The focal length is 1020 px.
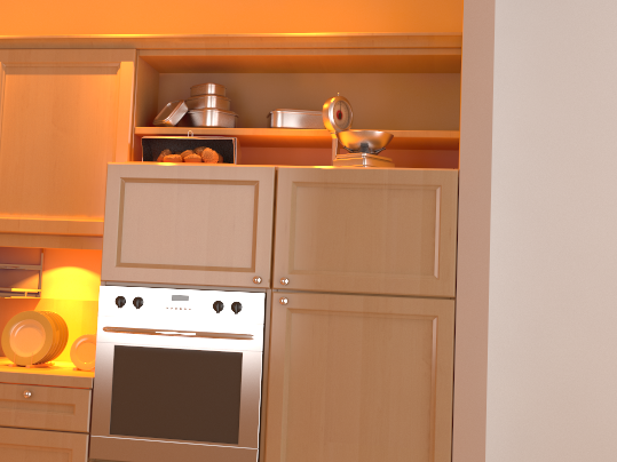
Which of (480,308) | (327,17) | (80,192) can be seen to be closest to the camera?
(480,308)

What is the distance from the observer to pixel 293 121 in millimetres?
3781

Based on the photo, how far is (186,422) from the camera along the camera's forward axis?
3381mm

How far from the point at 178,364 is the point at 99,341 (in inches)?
11.3

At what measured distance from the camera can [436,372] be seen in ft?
10.8

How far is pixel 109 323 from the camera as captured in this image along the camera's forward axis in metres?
3.44

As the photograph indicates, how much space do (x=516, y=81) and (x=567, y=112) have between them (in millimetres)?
219

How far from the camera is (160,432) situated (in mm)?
3390

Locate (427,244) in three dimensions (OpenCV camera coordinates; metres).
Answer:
(0.38, 0.04, 3.32)

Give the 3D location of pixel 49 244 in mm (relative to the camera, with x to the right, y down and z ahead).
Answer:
(-981, 51, 3795)

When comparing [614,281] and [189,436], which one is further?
[614,281]

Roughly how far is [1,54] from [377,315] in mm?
1779

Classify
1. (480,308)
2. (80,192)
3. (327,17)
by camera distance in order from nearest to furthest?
(480,308)
(80,192)
(327,17)

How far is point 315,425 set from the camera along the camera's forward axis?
333 cm

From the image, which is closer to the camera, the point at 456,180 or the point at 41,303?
the point at 456,180

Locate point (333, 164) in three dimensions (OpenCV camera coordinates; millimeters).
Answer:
(85, -230, 3485)

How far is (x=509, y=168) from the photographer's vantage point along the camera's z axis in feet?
12.8

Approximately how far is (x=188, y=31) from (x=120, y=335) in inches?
53.4

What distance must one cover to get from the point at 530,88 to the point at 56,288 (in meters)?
2.03

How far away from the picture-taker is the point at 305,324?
3357mm

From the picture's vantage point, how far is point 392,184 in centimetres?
334

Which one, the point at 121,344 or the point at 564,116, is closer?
the point at 121,344

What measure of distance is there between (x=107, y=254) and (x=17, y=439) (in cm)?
71
